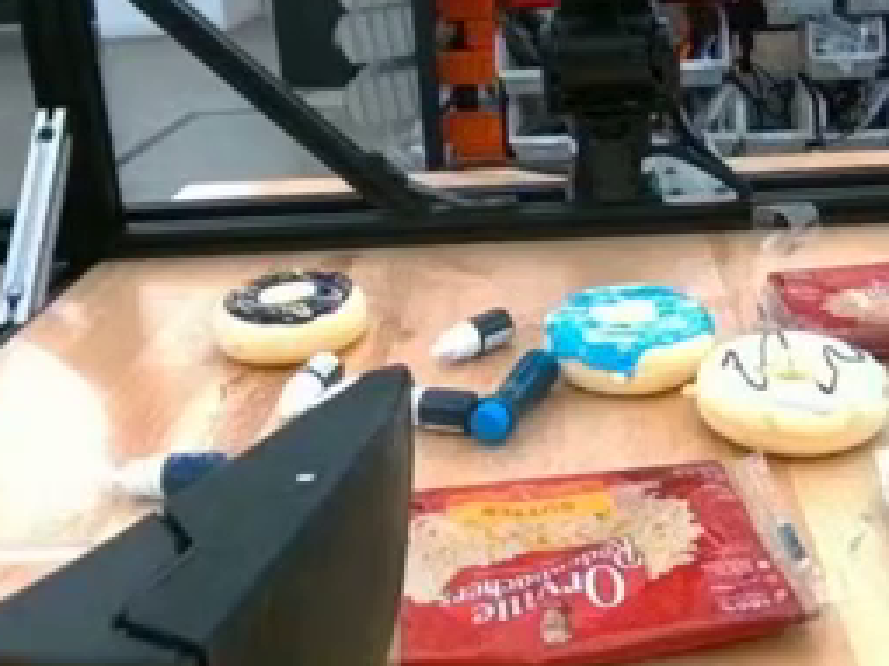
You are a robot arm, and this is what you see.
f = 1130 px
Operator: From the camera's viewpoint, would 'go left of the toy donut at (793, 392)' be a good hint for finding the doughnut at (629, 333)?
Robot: Yes.
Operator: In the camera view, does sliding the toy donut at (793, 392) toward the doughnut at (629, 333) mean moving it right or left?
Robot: Left.
